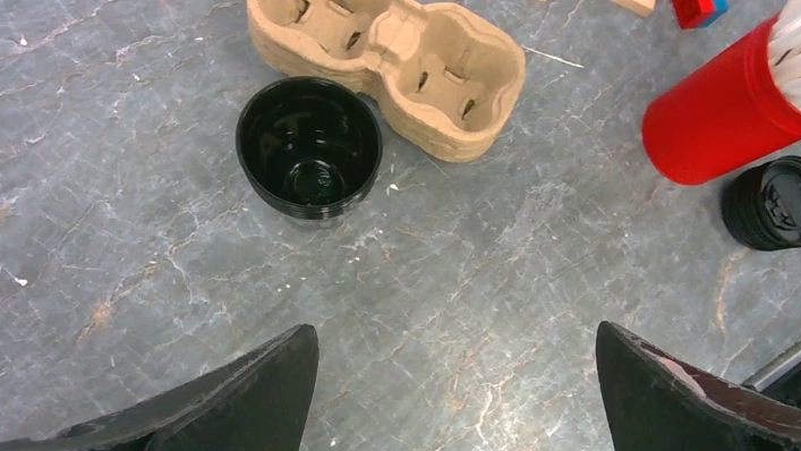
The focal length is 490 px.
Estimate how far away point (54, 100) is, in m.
0.376
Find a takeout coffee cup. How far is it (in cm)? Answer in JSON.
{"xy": [309, 147], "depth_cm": 37.7}
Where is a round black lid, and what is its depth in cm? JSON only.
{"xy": [780, 204], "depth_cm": 49.8}
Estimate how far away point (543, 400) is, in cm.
44.6
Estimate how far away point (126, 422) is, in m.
0.078
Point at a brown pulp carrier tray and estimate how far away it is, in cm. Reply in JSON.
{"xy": [392, 62], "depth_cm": 37.3}
